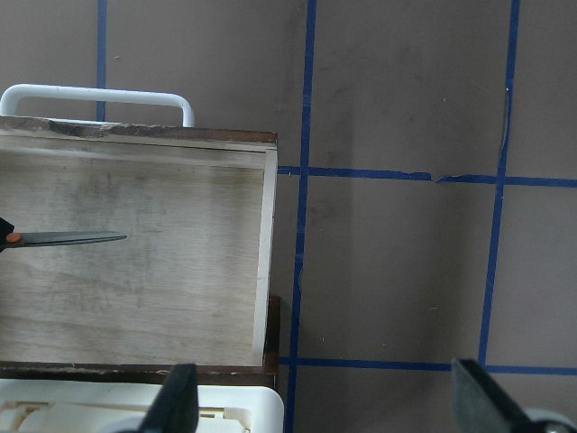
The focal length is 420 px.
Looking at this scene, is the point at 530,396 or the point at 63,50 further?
the point at 530,396

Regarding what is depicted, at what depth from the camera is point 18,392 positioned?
11.34 inches

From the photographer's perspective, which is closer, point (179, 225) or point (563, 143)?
point (179, 225)

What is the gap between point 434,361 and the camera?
525mm

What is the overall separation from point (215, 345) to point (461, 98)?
38.7 centimetres

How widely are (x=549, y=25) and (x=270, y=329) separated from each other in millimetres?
466

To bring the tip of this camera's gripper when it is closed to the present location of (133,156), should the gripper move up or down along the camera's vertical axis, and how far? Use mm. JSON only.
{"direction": "up", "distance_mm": 112}

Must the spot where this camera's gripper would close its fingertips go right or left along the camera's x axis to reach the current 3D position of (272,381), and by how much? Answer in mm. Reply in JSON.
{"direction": "left", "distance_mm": 25}

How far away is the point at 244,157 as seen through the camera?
14.17 inches

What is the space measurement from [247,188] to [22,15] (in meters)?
0.350

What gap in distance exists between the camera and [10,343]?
389 mm

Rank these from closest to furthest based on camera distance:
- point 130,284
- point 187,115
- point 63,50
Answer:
1. point 187,115
2. point 130,284
3. point 63,50

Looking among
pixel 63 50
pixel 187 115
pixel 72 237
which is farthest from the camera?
pixel 63 50

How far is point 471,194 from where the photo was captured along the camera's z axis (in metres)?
0.503

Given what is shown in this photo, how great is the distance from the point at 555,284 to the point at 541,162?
5.98 inches

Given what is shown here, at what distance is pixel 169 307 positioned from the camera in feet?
1.285

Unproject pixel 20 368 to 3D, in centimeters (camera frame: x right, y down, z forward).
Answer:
(-19.9, 11.1, 30.8)

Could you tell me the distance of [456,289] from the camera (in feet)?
1.692

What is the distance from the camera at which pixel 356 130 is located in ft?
1.623

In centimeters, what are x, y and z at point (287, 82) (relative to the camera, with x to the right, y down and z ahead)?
(-0.3, -15.8, 48.9)

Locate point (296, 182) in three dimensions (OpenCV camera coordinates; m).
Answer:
(0.008, -0.043, 0.501)

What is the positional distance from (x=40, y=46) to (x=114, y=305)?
32.3 cm

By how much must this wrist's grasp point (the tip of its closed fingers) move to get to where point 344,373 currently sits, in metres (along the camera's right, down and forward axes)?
(0.057, 0.137, 0.366)

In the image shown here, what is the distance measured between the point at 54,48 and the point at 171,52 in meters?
0.137

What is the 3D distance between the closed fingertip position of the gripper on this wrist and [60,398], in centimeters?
22.0

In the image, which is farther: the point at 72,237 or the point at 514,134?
the point at 514,134

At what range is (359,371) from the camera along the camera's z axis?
1.727 ft
